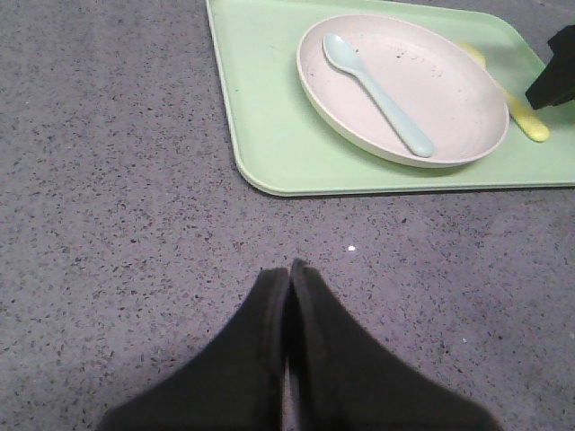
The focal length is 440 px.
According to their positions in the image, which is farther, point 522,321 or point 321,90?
point 321,90

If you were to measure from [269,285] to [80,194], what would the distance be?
0.222 meters

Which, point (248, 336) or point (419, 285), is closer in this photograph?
point (248, 336)

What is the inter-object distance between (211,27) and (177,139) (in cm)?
13.2

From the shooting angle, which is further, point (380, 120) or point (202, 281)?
point (380, 120)

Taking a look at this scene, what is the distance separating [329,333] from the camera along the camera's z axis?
83mm

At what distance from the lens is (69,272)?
0.833ft

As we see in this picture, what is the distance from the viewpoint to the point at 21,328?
0.758 feet

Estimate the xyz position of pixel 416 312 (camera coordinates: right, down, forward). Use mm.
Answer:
(84, 77, 291)

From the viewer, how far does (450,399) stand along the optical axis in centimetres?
6.3

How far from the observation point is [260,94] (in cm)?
38.1

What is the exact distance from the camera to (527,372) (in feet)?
0.926

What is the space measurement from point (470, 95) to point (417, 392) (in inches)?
16.47

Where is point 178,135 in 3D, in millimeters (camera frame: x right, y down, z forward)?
(-83, -46, 335)

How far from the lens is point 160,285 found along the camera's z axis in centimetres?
26.2

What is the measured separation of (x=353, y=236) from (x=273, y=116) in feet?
0.408

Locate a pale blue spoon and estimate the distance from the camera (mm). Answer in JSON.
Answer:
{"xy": [377, 94], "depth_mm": 399}

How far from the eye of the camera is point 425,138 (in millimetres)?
372
